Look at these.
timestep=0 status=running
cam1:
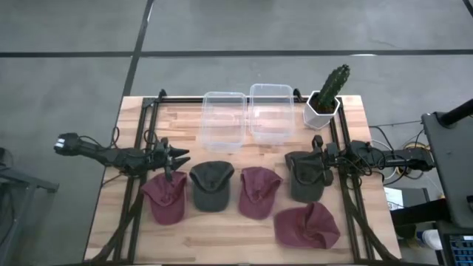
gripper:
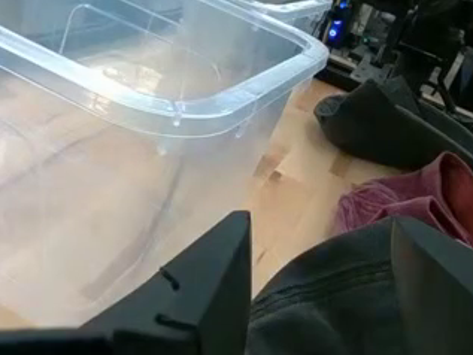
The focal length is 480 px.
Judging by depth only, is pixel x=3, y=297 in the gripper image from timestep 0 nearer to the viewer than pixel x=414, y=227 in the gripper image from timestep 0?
no
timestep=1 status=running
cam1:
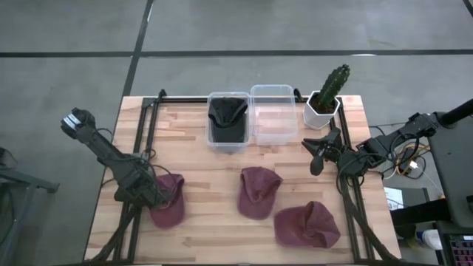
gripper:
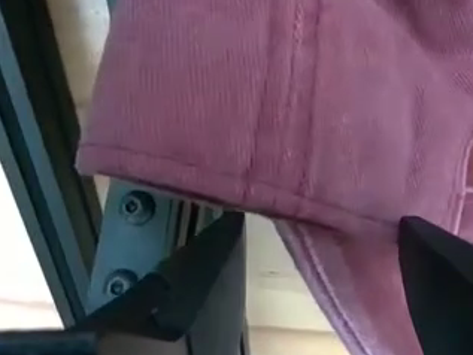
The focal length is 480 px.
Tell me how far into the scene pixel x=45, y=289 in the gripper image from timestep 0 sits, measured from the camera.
25.3 cm
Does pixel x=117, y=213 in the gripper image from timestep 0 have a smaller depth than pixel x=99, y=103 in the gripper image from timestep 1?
no
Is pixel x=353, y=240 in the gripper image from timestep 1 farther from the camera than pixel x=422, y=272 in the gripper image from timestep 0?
yes
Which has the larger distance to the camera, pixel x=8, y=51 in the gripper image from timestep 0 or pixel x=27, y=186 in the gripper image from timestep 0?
pixel x=27, y=186 in the gripper image from timestep 0
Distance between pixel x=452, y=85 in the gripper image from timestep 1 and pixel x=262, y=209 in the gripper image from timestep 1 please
6.1 cm
